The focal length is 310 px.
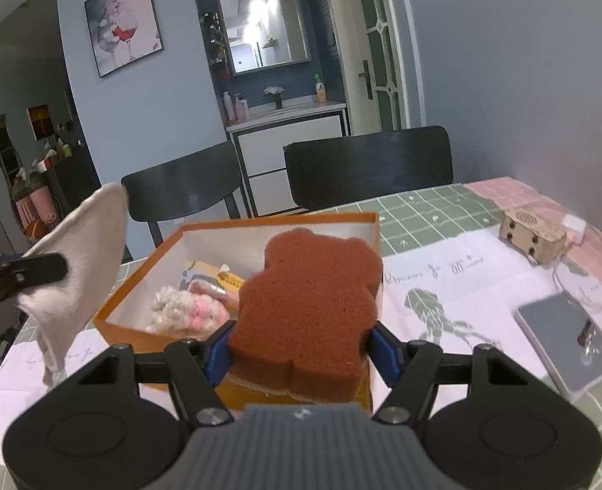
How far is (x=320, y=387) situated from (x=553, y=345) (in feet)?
1.071

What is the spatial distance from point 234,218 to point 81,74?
1561mm

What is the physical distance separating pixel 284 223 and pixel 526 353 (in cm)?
34.7

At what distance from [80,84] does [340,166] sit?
185.6cm

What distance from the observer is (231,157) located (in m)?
1.001

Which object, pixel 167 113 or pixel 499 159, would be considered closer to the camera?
pixel 499 159

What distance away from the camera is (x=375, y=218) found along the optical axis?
0.369m

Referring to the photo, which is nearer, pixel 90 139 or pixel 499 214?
pixel 499 214

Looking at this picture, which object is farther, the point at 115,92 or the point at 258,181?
the point at 258,181

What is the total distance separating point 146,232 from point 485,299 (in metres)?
2.105

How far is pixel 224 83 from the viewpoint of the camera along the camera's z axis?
6.773ft

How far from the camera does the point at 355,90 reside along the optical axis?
1746mm

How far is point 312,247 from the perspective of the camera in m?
0.175

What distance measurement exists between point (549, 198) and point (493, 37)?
43.1 centimetres

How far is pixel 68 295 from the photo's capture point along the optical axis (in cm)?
15.3

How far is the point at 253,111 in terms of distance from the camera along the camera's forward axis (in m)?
2.248

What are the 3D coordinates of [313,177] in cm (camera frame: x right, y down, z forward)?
(3.0, -16.4, 74.2)

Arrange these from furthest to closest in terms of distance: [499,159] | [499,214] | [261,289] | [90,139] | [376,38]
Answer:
[90,139]
[376,38]
[499,159]
[499,214]
[261,289]

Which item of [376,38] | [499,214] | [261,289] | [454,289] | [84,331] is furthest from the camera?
[376,38]

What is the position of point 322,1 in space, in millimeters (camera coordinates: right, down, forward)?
(136, -1640, 1591)

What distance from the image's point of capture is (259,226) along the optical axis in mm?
419

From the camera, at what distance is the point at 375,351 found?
11.6cm

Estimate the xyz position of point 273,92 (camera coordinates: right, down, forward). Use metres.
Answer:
(-0.215, -1.157, 2.145)
